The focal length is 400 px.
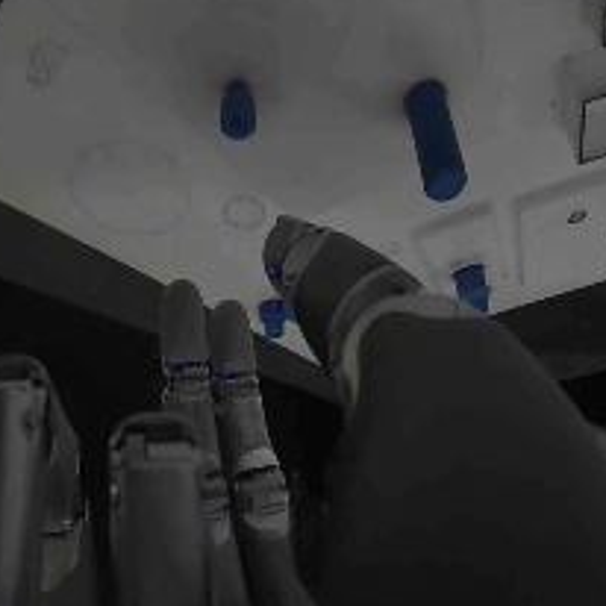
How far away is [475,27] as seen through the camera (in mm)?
140

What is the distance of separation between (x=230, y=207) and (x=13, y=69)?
0.407 ft

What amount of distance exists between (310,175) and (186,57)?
0.251ft

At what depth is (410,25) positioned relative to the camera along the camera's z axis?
0.128 m

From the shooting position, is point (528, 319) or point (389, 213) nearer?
point (389, 213)

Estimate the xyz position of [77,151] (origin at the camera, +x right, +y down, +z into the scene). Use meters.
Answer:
(-0.106, -0.062, 0.171)

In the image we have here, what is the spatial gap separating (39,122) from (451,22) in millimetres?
170

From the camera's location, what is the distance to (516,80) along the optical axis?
15.9 centimetres

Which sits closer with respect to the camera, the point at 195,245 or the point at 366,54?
the point at 366,54

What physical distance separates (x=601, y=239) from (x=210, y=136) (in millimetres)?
280

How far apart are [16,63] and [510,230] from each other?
28.6 centimetres

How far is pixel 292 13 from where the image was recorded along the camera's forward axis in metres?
0.122

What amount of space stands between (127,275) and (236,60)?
17.4 cm

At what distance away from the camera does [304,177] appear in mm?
190

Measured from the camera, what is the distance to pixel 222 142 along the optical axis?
0.550 ft

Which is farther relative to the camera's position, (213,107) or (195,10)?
(213,107)

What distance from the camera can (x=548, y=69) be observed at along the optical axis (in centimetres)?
15.2

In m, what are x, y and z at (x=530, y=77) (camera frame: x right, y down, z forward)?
(0.102, -0.087, 0.157)

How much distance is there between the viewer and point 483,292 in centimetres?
28.4

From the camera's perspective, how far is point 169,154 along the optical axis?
0.601 ft

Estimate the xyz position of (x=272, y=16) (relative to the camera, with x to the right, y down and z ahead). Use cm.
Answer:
(-1.1, -7.7, 12.3)

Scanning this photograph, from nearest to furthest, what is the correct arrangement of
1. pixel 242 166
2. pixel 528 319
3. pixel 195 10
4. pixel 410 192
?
pixel 195 10 → pixel 242 166 → pixel 410 192 → pixel 528 319

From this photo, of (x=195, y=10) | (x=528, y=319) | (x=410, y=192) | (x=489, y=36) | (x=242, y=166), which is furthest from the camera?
(x=528, y=319)
